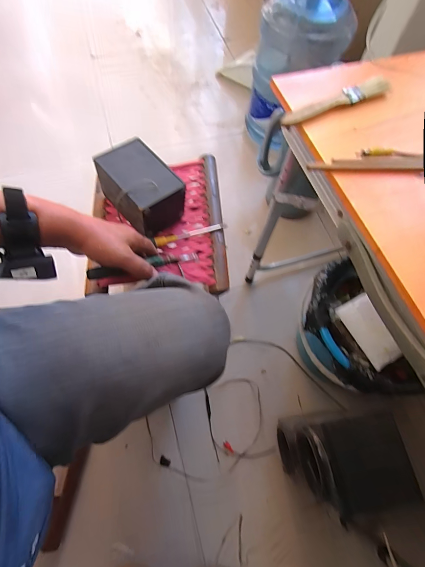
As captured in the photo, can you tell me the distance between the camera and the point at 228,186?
3.343 feet

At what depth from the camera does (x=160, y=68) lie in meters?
1.196

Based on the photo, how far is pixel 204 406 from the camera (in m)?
0.707

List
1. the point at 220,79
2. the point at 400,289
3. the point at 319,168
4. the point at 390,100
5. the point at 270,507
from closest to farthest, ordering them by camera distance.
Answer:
the point at 400,289 → the point at 319,168 → the point at 390,100 → the point at 270,507 → the point at 220,79

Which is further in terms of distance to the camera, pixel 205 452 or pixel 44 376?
pixel 205 452

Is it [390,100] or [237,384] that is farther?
[237,384]

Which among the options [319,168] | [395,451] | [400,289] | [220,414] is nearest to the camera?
[400,289]

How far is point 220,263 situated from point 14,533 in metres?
0.427

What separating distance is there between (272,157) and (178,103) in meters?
0.525

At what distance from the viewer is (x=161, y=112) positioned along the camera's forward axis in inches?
48.03

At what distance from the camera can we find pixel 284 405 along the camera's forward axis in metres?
0.705

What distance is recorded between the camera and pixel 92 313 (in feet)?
1.022

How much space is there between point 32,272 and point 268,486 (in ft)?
2.053

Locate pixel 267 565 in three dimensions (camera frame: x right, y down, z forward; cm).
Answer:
(10.0, 51.1, 52.6)

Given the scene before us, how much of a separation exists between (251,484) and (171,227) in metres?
0.569

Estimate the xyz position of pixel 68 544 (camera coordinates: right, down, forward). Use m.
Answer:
(-0.284, 0.516, 0.573)

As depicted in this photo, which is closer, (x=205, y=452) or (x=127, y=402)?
(x=127, y=402)

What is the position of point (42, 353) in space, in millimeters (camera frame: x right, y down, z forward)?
(-169, 70, 289)

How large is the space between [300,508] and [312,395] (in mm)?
230

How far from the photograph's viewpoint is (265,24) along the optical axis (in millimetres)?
739

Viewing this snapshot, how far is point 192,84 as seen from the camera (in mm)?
1154

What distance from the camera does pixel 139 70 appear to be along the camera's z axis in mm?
1224

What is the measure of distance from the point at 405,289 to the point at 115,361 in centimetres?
27.9
